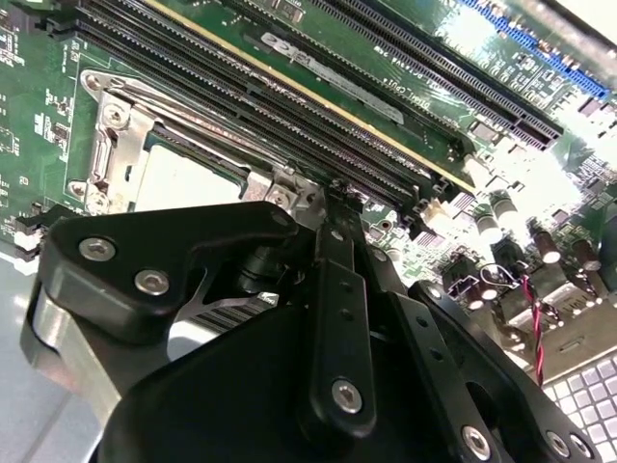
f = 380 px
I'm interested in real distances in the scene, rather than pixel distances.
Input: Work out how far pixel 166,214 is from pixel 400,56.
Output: about 8.1 cm
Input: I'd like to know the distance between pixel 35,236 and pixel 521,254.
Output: about 21.5 cm
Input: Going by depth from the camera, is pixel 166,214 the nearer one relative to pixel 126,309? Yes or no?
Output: no
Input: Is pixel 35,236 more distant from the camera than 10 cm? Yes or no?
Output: yes
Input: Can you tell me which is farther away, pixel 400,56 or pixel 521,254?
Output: pixel 521,254
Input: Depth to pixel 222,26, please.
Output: about 10.1 cm
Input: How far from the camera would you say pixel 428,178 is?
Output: about 14.2 cm
